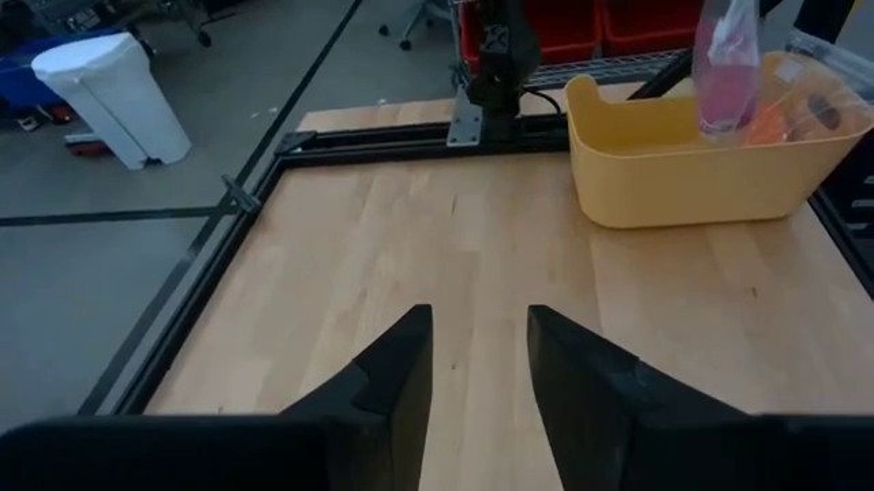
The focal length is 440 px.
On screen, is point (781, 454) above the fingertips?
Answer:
No.
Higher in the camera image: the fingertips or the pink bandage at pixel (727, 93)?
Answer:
The pink bandage at pixel (727, 93).
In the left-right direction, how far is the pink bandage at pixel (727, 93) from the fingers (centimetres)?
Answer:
Right 24.8 centimetres.
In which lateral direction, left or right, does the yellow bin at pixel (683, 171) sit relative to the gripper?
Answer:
Right.
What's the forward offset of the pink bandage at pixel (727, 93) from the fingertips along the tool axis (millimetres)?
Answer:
~324 millimetres.
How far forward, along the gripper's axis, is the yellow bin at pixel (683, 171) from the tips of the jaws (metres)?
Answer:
~0.351 metres.
